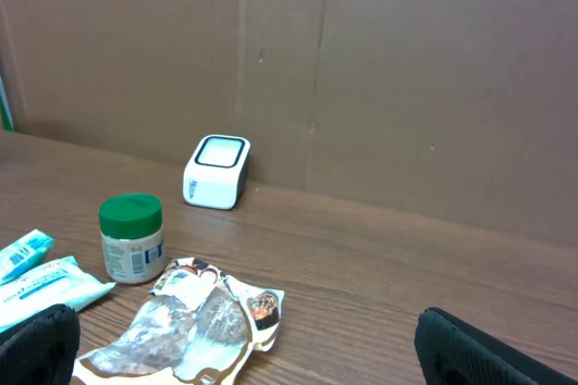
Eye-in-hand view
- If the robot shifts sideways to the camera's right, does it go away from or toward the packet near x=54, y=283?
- away from
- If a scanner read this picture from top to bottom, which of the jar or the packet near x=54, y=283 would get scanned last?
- the packet
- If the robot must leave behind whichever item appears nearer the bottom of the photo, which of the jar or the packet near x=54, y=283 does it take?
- the jar
